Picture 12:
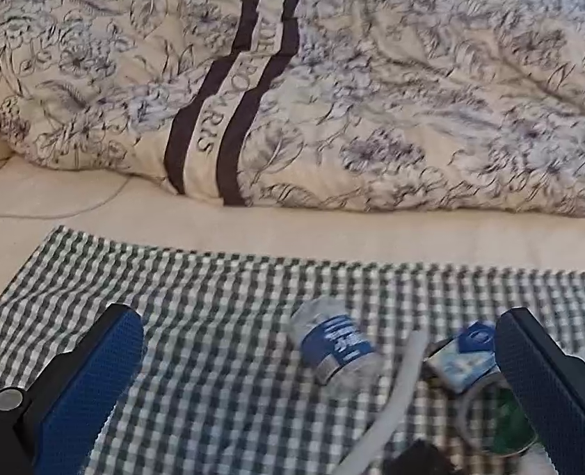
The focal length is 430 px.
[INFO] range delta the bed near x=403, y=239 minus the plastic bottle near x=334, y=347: 0.173 m
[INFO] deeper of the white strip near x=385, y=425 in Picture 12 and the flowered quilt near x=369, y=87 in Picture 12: the flowered quilt
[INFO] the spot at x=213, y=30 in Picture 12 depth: 0.745 m
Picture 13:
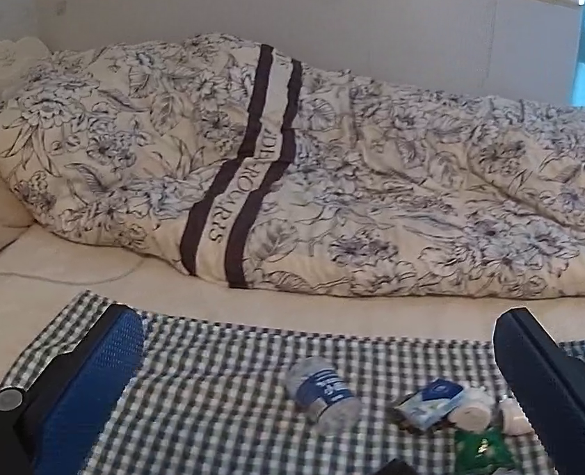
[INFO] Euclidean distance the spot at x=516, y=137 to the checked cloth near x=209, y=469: 0.891 m
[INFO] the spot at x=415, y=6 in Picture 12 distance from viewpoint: 0.754 m
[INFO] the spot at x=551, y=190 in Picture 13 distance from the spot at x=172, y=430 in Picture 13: 0.819 m
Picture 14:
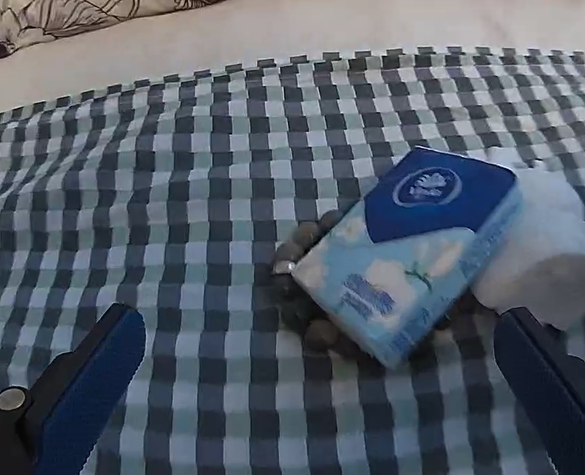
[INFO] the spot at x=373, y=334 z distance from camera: 0.121 m
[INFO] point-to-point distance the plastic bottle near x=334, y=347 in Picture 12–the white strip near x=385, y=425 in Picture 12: 0.091 m
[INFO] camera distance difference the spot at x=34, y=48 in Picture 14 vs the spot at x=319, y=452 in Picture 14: 0.164 m
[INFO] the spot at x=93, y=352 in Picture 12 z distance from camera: 0.088 m
